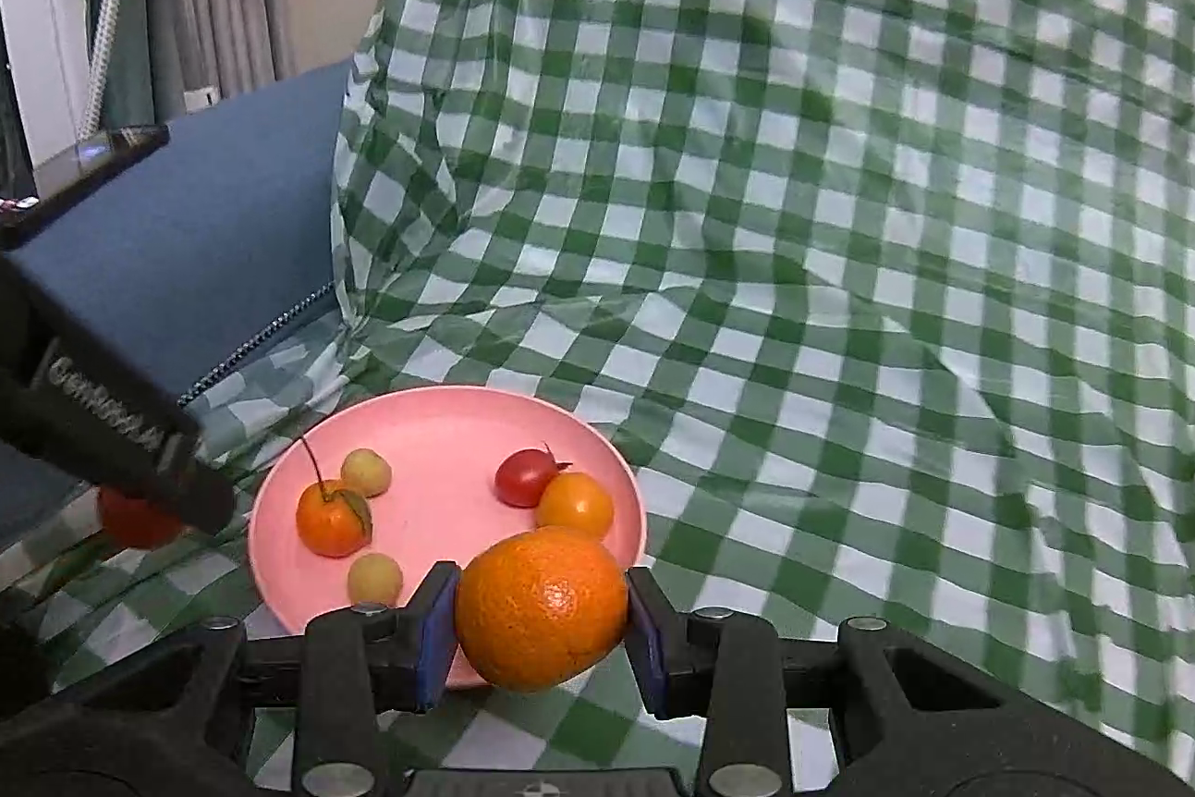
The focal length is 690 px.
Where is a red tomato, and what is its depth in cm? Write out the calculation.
Location: (522, 477)
Edge pixels: (504, 502), (548, 448)
Apparent span = √((548 − 504)² + (502 − 448)²) = 70 px
True span ≈ 3.7 cm
Depth = focal length × true span ÷ apparent span = 690 × 3.7 ÷ 70 = 36.5 cm
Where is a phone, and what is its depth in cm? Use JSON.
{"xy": [70, 177], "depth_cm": 33.2}
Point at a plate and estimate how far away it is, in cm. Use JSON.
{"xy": [445, 439], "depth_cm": 40.0}
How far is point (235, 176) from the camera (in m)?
0.41
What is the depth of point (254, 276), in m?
0.42
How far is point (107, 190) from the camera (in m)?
0.35
